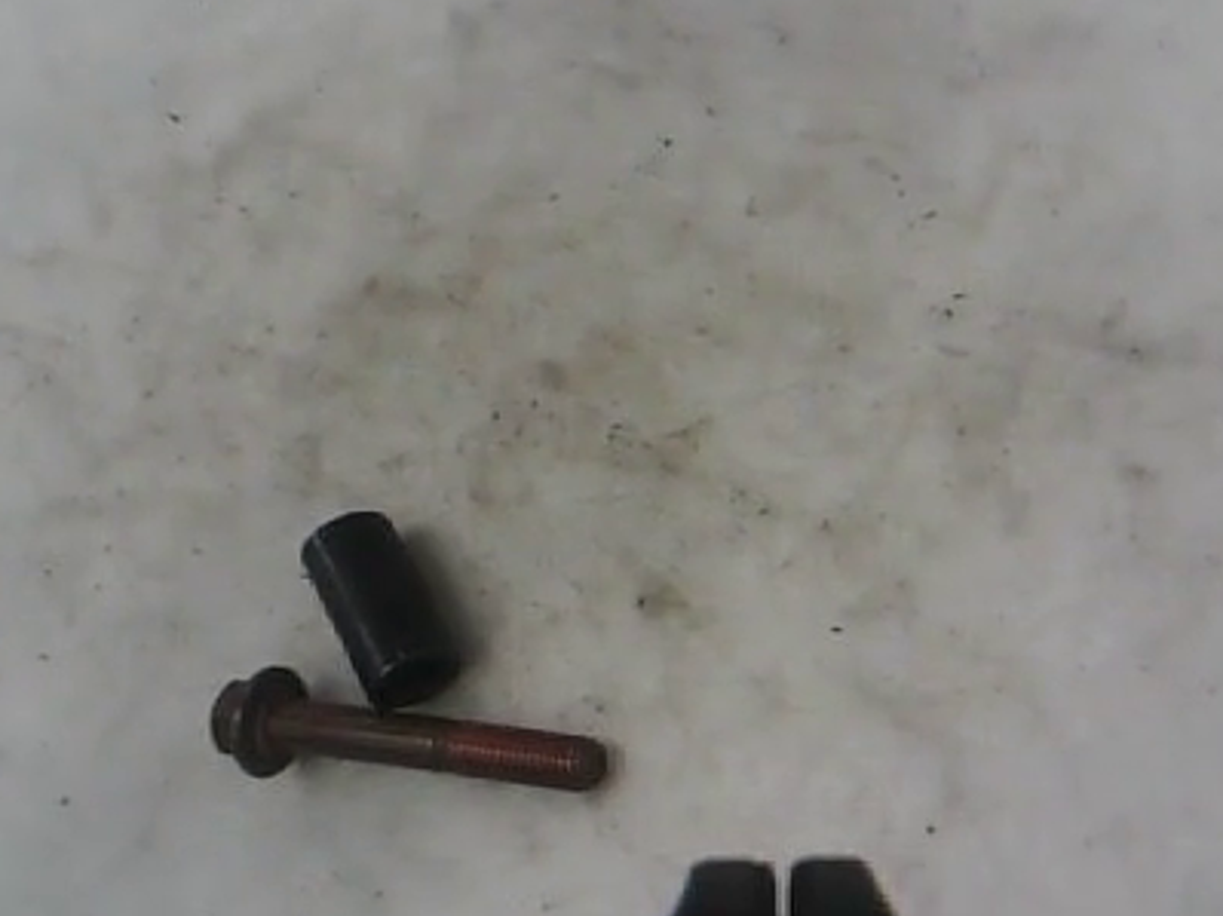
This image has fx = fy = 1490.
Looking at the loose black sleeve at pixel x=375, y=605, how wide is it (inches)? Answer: 0.7 in
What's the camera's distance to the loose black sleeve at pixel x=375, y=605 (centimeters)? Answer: 27.1 cm
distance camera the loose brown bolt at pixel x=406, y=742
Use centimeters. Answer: 26.6 cm
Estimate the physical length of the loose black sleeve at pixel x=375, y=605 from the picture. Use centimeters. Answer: 3.8 cm
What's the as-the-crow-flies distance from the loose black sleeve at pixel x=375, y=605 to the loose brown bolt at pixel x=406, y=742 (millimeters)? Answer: 26 mm
